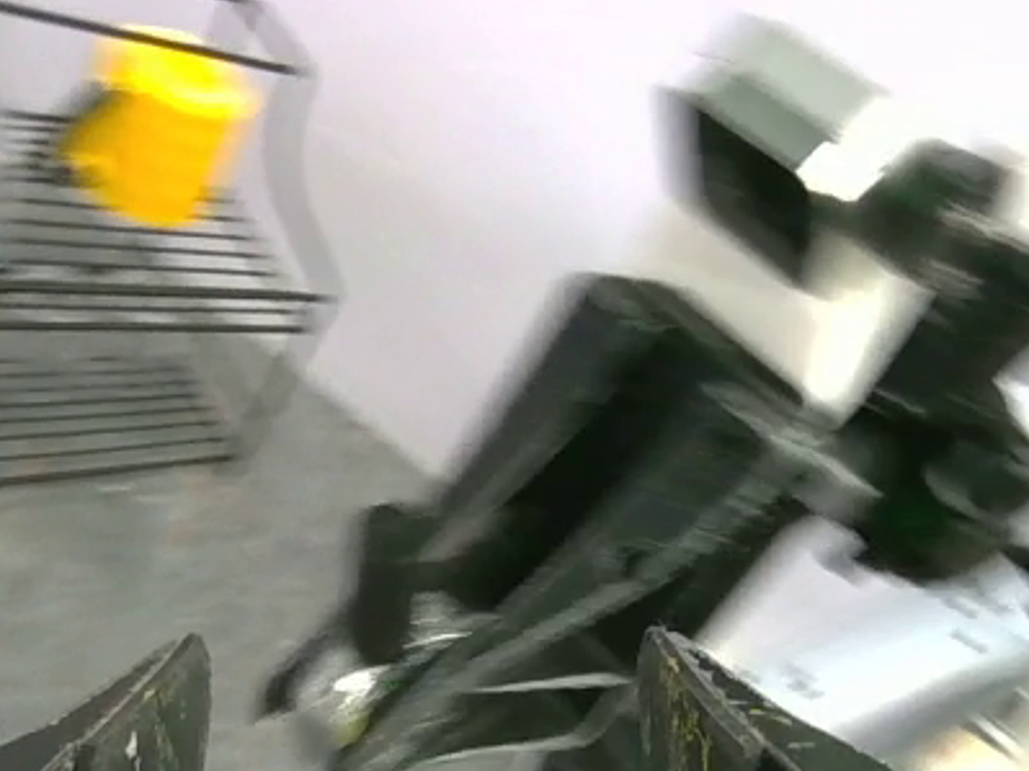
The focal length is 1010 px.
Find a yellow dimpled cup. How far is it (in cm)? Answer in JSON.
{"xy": [153, 145], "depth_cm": 58.0}
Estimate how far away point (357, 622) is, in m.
0.219
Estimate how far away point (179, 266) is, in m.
0.828
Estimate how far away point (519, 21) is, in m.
0.697
